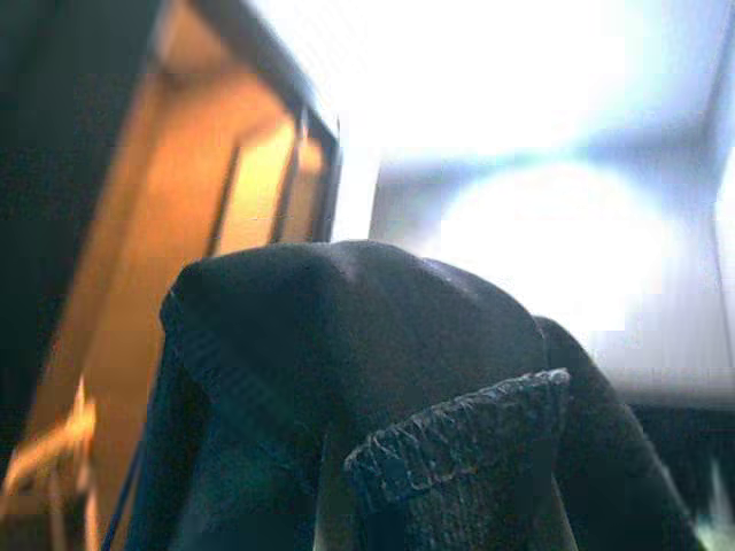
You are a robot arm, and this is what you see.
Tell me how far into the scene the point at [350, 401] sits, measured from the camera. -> 7.7 centimetres
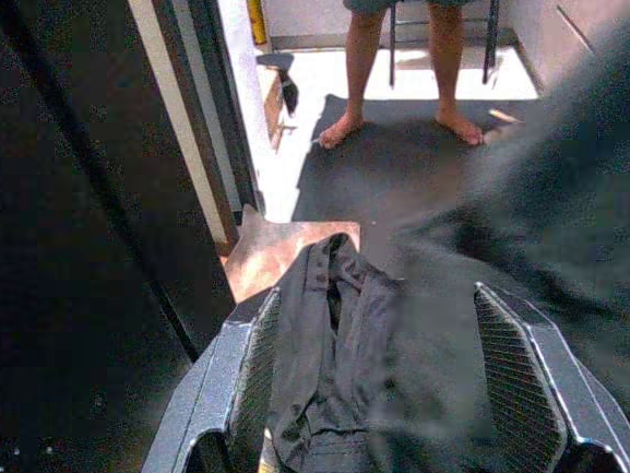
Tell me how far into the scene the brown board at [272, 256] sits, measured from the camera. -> 112.4 centimetres
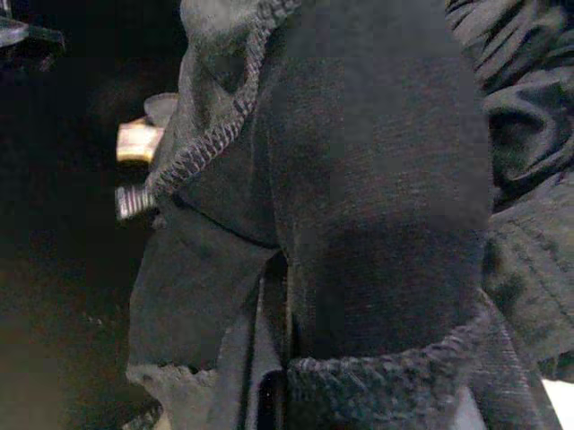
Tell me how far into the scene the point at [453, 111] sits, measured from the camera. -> 6.5 centimetres
